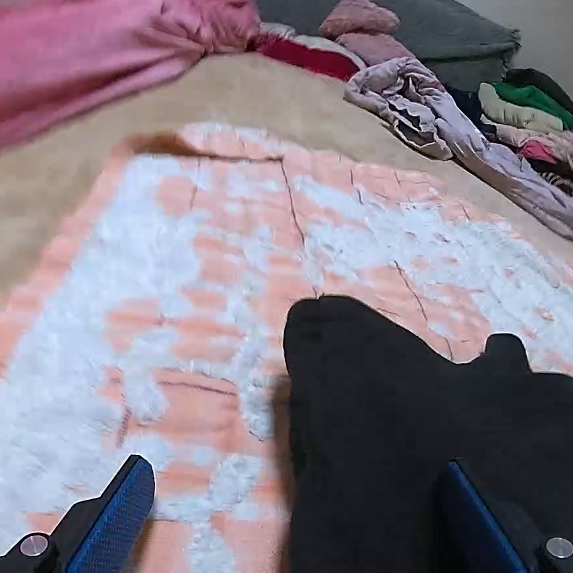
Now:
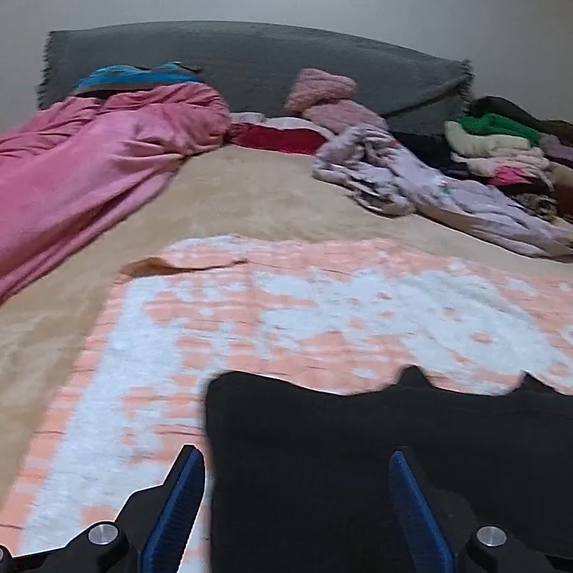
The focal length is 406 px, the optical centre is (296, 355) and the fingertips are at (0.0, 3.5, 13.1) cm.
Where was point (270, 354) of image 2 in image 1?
[323, 280]
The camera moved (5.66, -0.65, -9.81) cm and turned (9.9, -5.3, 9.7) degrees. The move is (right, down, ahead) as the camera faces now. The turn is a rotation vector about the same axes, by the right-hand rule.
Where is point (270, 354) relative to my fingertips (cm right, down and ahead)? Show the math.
Same point in image 1: (323, 280)
Lens distortion: small
Without the rotation = (323, 280) rotated by (-9.9, 5.3, -9.7) degrees = (353, 344)
Parallax in x = 353 - 270 = 83 px
Pixels from centre = 353 - 296 = 57 px
Depth = (focal length * move right - pixels from centre * move ahead) / parallax = (406 * 5.66 - 57 * (-9.81)) / 83 = (2297.96 - (-559.17)) / 83 = 2857.13 / 83 = 34.4 cm
Right of the camera = (x - centre x) * depth / focal length = (270 - 296) * 34.4 / 406 = -2.2 cm
Down from the camera = (y - centre y) * depth / focal length = (354 - 355) * 34.4 / 406 = -0.1 cm
From the fingertips = (right, down, depth) - fingertips = (-2.2, -0.1, 34.4) - (0.0, 3.5, 13.1) = (-2.2, -3.6, 21.3) cm
Between the fingers? no
